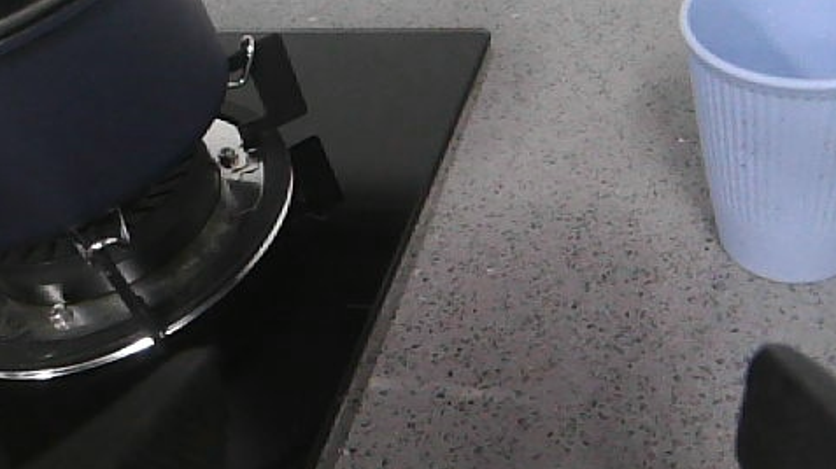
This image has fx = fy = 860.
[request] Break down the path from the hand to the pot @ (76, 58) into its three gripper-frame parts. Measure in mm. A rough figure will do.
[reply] 139 mm to the left / 6 mm up / 191 mm forward
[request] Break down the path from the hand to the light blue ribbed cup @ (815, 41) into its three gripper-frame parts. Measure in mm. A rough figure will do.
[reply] 121 mm to the right / 6 mm up / 214 mm forward
